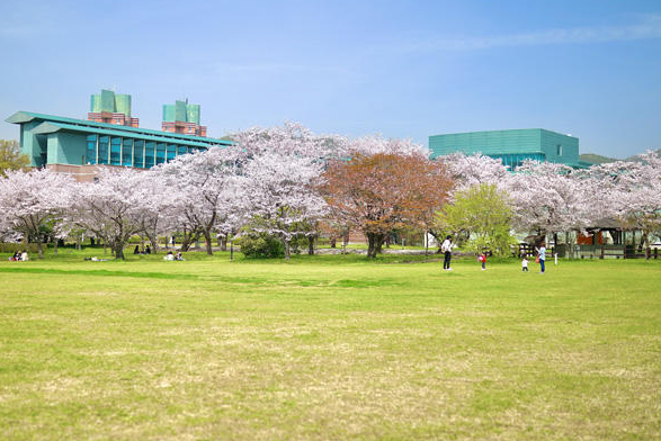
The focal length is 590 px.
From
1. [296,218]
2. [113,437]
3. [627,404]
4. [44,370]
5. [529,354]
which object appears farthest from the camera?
[296,218]

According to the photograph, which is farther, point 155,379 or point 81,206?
point 81,206

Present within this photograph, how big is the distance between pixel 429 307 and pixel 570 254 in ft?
147

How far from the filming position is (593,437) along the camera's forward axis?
542 centimetres

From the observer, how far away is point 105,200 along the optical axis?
158 ft

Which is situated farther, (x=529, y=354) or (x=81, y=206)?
(x=81, y=206)

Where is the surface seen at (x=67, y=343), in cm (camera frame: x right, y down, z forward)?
(-416, 194, 939)

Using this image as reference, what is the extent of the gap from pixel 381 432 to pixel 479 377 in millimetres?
2494

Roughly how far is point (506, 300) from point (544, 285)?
21.2 ft

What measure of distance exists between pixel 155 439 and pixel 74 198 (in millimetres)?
47902

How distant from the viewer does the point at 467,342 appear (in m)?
9.89

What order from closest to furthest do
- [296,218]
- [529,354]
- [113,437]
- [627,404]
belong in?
1. [113,437]
2. [627,404]
3. [529,354]
4. [296,218]

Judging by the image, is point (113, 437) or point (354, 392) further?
point (354, 392)

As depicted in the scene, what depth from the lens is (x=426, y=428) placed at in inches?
220

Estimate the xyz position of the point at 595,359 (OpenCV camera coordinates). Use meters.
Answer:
(3.87, 2.03, 8.66)

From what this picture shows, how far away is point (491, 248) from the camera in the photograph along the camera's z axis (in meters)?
45.2

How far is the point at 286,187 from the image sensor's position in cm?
4829

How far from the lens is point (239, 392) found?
265 inches

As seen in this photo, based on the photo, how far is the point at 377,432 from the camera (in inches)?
215

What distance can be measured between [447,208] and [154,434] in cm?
4301

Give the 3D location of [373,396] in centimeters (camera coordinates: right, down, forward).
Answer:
(48, 196, 659)

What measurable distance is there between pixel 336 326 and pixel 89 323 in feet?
15.7

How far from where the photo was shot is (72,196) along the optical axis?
1922 inches
